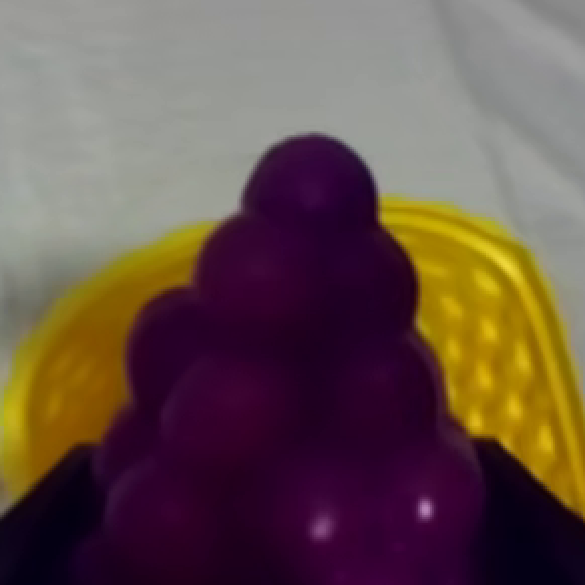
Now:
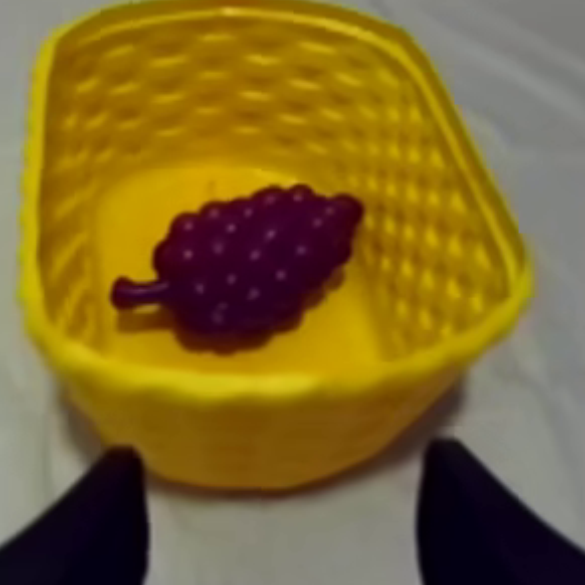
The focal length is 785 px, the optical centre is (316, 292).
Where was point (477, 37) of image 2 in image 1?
[565, 10]
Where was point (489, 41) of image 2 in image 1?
[579, 16]
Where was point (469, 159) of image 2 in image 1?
out of view
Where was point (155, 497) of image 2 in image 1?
out of view
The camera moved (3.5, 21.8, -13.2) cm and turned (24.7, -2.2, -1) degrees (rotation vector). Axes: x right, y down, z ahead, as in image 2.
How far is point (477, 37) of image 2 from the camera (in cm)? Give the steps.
Match in image 1: (565, 10)
Lens distortion: too large to triangulate
Depth by eye ≈ 55.7 cm
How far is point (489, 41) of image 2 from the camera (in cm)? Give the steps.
Match in image 1: (579, 16)
Lens distortion: too large to triangulate
Depth by eye ≈ 55.8 cm
